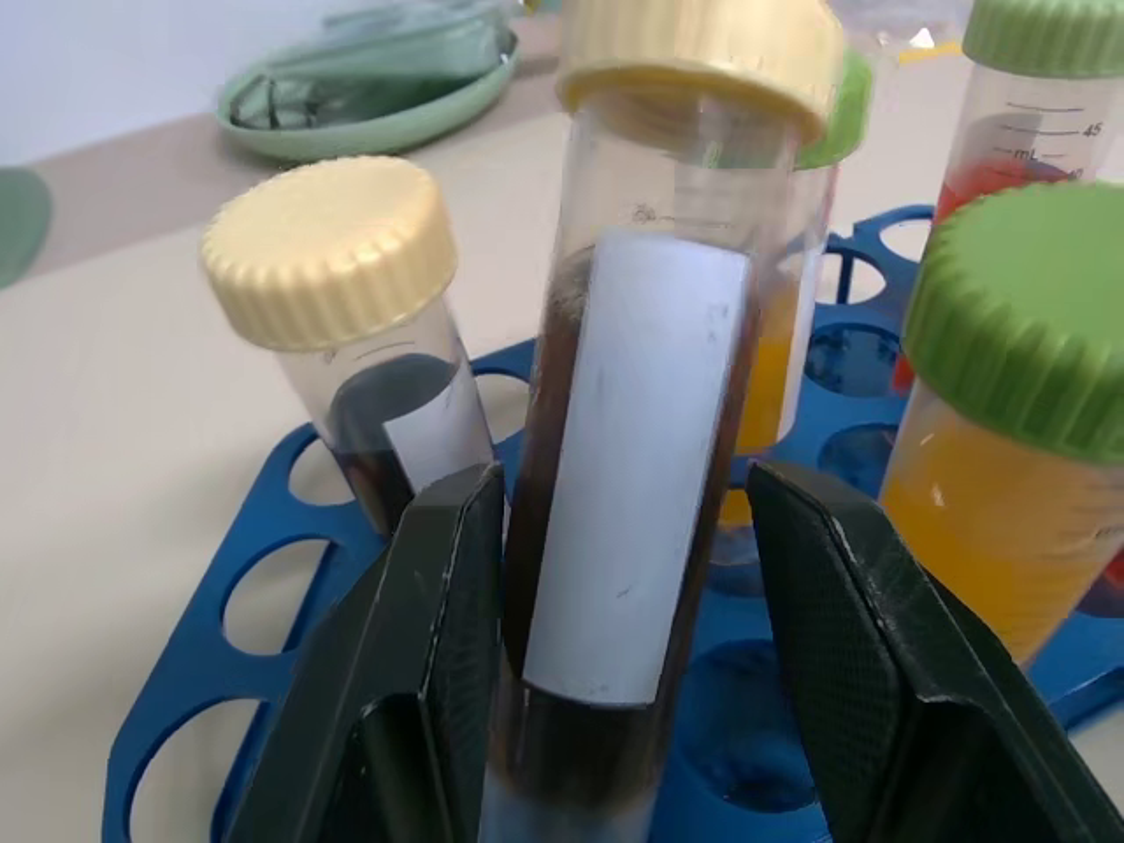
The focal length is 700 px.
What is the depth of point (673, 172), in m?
0.074
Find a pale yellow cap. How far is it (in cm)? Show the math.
Location: (329, 255)
Edge pixels: (214, 292), (447, 214)
Span in pixels = √((447 - 214)² + (292 - 214)²) = 246 px
True span ≈ 3.4 cm
Distance from the camera = focal length · true span / span in pixels = 700 · 3.4 / 246 = 9.7 cm
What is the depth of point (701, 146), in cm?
7.3
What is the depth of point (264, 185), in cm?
11.0
